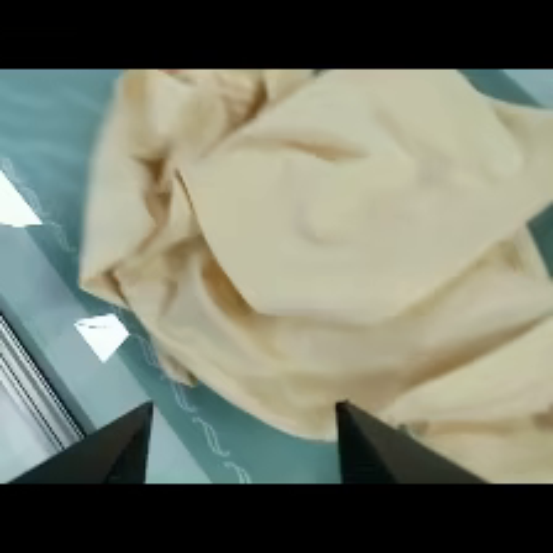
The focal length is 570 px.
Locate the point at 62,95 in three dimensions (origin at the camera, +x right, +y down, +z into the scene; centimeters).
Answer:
(-12.3, -14.7, 39.4)

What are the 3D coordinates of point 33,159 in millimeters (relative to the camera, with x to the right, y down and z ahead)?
(-150, -107, 410)

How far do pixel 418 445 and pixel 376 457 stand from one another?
12 mm

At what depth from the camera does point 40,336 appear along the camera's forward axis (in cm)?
42.1

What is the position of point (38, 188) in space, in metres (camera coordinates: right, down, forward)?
(-0.146, -0.086, 0.410)

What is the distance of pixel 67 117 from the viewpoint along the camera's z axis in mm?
393

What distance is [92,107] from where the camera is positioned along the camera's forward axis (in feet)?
1.258

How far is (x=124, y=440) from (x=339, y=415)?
2.86 inches

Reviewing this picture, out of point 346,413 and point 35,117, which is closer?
point 346,413

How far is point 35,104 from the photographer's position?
405 mm

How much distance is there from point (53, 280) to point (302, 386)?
0.665ft

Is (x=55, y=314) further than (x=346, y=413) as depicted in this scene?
Yes

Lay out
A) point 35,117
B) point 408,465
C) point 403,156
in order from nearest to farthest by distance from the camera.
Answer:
point 408,465
point 403,156
point 35,117

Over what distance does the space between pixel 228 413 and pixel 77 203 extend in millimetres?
180

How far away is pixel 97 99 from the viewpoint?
38.1 centimetres

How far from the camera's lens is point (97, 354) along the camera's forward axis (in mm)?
399

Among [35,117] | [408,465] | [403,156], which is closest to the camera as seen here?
[408,465]

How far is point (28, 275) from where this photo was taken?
1.381ft

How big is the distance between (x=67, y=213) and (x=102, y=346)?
9.8 cm

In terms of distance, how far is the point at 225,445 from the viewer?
1.183 feet

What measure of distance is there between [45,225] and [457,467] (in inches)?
13.63

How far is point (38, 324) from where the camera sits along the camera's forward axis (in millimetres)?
421
